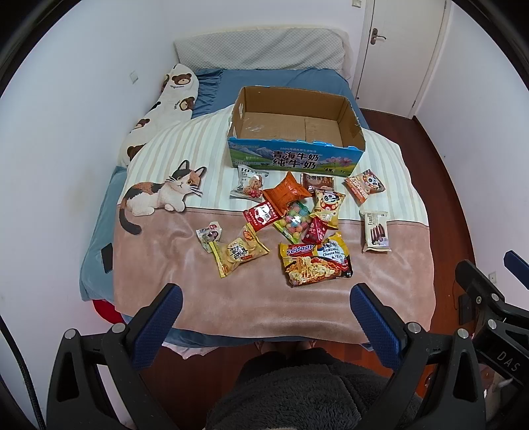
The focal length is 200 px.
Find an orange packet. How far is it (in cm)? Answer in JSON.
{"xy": [289, 192], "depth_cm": 52.9}
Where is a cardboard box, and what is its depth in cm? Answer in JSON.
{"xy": [281, 129], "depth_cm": 64.3}
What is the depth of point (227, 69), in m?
1.589
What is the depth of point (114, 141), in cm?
93.2
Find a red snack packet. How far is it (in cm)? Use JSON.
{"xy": [263, 214], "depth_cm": 54.9}
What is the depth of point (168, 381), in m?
0.954
